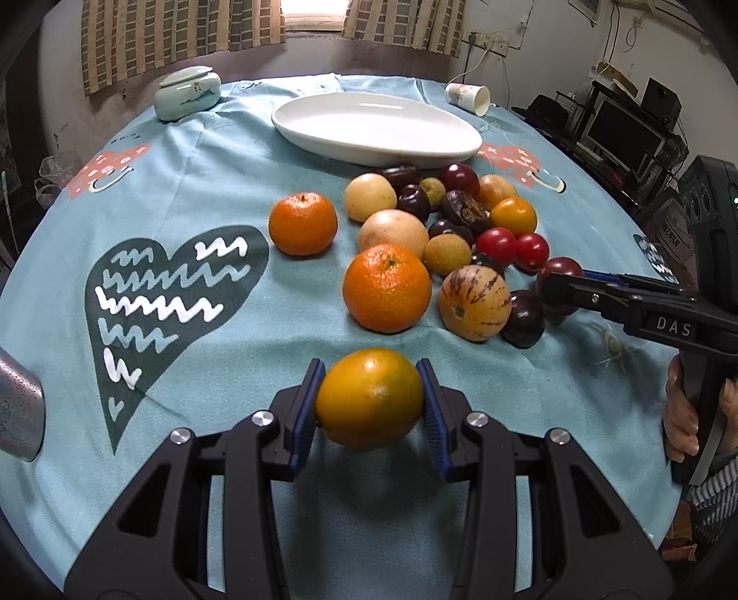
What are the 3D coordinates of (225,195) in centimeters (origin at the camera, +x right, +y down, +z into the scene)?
(-12.4, -8.4, 21.3)

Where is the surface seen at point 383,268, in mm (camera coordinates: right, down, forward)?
(7, -11, 134)

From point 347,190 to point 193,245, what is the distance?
0.119 m

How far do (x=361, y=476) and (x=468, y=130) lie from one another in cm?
38.8

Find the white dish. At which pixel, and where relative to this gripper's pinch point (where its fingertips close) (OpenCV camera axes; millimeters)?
(376,127), offset (11, -253, 201)

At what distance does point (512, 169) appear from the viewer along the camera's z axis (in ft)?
1.049

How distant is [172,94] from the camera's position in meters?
0.309

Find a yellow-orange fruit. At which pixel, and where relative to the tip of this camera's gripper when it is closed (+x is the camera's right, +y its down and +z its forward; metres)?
(369, 398), offset (0.001, 0.000, -0.043)

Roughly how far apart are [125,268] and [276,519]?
0.190 m

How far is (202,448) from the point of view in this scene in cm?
6.4

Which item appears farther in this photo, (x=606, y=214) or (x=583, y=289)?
(x=606, y=214)

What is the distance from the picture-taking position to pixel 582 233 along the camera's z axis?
25.8 cm

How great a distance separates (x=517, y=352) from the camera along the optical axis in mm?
147

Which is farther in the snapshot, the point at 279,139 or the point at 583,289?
the point at 279,139

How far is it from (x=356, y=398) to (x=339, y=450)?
0.041 m

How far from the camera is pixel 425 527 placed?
0.089 metres

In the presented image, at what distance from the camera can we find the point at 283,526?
8.4cm

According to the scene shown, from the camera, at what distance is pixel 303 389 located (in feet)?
0.306

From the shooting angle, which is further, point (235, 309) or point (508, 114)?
point (508, 114)
